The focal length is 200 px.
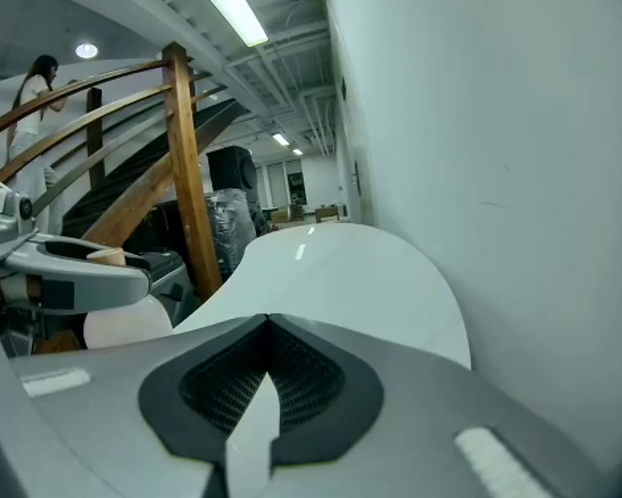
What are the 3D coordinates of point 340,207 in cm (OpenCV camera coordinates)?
(60.2, -81.8, 406.0)

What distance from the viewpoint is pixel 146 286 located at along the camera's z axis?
116 millimetres

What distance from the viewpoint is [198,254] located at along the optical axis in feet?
4.214

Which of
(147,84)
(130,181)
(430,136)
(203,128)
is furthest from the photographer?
(147,84)

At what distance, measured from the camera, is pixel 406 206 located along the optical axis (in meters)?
0.616

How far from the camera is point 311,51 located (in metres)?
1.423

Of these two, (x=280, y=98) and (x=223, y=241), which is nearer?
(x=223, y=241)

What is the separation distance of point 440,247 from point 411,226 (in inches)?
7.33

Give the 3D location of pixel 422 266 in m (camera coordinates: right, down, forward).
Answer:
(0.260, 0.044, 0.462)

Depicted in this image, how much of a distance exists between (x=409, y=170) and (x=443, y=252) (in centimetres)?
25.9

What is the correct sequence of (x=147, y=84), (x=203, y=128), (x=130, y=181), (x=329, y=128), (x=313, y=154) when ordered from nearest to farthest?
(x=130, y=181) → (x=203, y=128) → (x=147, y=84) → (x=329, y=128) → (x=313, y=154)

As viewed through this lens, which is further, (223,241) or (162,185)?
(223,241)

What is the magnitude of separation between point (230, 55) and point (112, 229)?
1.994 metres

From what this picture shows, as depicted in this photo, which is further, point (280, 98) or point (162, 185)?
point (280, 98)

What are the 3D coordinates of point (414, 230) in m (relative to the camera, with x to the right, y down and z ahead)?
(0.303, -0.048, 0.578)

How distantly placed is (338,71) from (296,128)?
1817 mm

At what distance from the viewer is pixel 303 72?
5.770 ft

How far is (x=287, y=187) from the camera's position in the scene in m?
3.798

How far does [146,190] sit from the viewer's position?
36.36 inches

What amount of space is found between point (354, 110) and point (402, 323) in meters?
1.332

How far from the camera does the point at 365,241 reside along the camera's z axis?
69.9cm

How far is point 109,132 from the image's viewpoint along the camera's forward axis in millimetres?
1342

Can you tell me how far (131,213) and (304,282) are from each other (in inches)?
41.86
